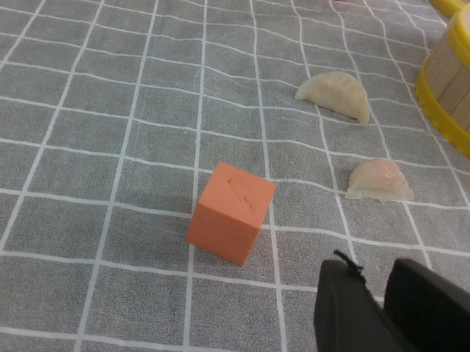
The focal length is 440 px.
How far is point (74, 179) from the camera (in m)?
0.262
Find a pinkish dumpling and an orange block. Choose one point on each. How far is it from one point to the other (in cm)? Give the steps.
Pinkish dumpling: pixel (378, 181), depth ≈ 31.0 cm
Orange block: pixel (231, 218), depth ≈ 22.1 cm
Gap across the image ≈ 11.0 cm
Depth gap = 31.0 - 22.1 = 8.9 cm
Distance = √(gap across the image² + depth gap²) = √(11.0² + 8.9²) = 14.1 cm
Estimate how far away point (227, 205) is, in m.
0.225
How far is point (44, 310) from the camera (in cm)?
20.7
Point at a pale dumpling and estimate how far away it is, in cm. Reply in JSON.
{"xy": [336, 95], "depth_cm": 35.9}
